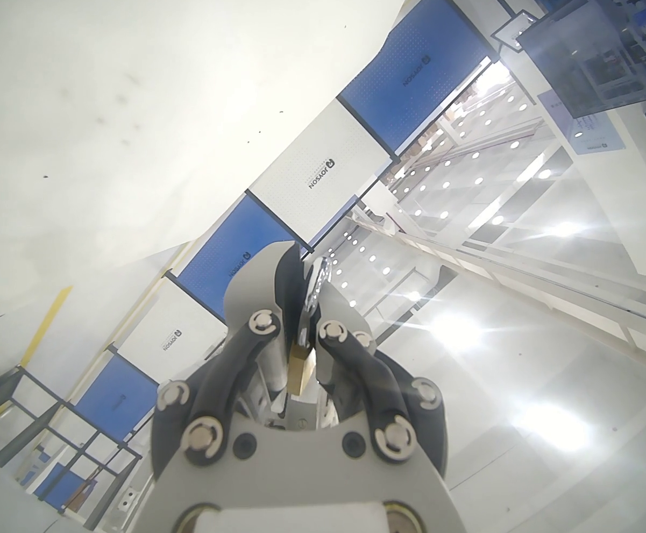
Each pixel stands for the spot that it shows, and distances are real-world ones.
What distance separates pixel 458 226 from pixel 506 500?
180.40 inches

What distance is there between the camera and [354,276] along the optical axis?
6.705 meters

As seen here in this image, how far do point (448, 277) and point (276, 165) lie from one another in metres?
4.276

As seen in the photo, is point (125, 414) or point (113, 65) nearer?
point (113, 65)

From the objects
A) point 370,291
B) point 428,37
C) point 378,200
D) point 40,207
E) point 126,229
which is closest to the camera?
point 40,207

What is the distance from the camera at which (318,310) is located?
107mm

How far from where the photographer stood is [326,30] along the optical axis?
0.282 m

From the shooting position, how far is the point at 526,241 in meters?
4.117

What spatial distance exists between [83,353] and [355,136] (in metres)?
3.917

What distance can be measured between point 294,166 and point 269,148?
2545mm

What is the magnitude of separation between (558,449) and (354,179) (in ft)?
15.609

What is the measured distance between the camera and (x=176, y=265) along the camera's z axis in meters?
3.051

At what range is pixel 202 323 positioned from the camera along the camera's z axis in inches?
127.72

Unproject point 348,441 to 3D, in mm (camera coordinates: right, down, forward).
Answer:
(6, 43, 63)

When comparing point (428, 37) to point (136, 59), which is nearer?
point (136, 59)

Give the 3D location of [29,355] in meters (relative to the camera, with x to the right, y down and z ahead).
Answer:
(-2.145, 0.652, 1.614)

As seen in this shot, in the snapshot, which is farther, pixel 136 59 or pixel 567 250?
pixel 567 250

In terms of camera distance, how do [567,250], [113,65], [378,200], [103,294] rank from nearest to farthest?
[113,65] → [103,294] → [567,250] → [378,200]

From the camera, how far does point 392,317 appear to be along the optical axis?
232.12 inches

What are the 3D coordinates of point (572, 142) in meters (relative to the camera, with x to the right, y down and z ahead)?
(2.646, -1.316, 2.658)

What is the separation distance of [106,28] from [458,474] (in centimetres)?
546.2

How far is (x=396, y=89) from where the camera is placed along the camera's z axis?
2707 millimetres

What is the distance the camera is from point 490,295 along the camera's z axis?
4.505 metres
